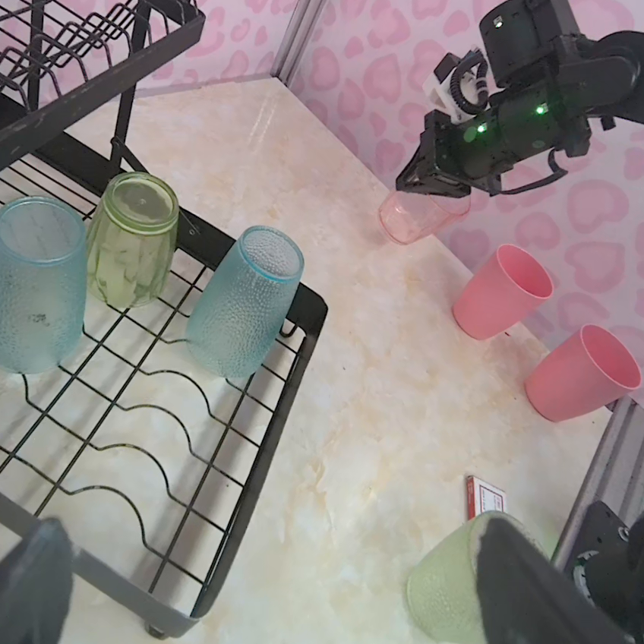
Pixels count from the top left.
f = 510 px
What's your best estimate of how long the pink cup @ (589, 372) is?
122 mm
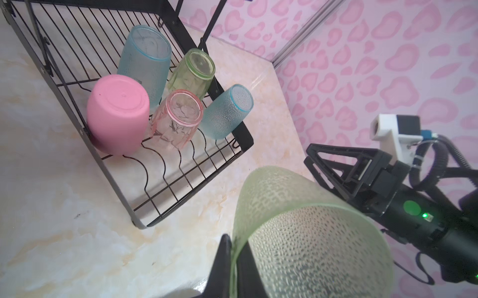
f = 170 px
What's your best estimate of how long the cup @ (118, 100) is?
115 mm
